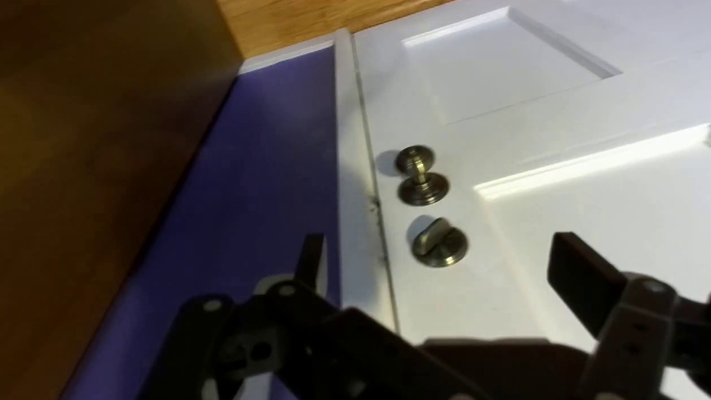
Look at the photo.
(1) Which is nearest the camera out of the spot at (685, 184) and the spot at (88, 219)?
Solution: The spot at (685, 184)
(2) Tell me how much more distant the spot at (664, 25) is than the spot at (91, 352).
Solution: 24.4 cm
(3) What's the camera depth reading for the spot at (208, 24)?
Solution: 114.4 cm
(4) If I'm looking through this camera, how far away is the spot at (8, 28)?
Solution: 50.0 cm
